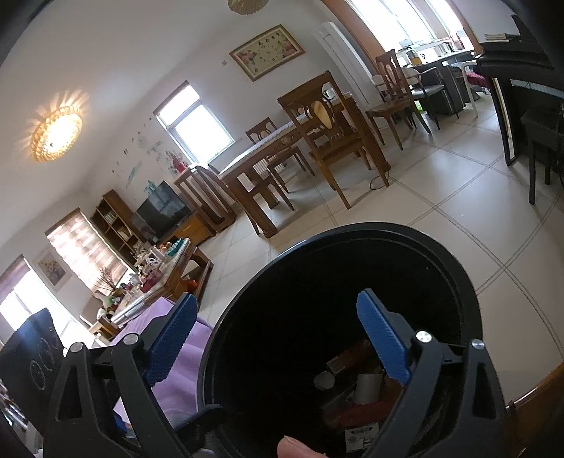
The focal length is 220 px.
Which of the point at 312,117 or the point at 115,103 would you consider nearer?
the point at 312,117

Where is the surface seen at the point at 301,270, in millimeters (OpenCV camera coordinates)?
(29, 44, 275)

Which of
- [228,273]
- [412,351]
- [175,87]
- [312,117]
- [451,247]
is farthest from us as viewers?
[175,87]

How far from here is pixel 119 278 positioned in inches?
135.35

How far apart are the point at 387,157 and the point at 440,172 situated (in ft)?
2.483

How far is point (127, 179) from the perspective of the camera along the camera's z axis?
11.049ft

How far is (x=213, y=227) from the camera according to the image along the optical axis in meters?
3.434

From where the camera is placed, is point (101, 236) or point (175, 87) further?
point (101, 236)

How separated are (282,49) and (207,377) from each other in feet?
12.058

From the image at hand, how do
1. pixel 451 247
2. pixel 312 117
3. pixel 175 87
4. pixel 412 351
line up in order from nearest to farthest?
pixel 412 351, pixel 451 247, pixel 312 117, pixel 175 87

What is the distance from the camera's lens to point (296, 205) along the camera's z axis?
239.1 cm

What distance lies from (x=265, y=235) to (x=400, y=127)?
7.339ft

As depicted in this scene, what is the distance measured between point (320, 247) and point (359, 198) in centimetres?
158.1

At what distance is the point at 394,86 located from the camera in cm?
166.8

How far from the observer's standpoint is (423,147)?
1.592 meters

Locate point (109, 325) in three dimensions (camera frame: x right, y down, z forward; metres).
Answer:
(-2.531, 1.326, 2.296)

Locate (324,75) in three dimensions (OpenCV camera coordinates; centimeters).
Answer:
(30.6, -107.1, 113.2)

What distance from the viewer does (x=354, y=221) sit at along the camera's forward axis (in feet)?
4.962

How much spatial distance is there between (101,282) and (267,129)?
4.026 metres

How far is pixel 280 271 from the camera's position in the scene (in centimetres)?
27.8

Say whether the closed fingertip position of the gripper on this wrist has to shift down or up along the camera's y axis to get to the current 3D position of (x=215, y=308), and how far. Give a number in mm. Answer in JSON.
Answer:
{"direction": "down", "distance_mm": 605}

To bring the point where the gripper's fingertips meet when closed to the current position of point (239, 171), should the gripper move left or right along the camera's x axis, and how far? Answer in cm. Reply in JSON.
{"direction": "left", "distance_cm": 34.9}

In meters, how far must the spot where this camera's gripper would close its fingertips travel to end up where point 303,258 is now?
0.144

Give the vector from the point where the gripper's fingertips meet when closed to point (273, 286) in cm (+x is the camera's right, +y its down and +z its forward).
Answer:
(-0.9, 3.1, 15.3)

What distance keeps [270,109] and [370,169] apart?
6.185 ft

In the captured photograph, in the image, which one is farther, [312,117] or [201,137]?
[201,137]

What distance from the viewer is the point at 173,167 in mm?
3317
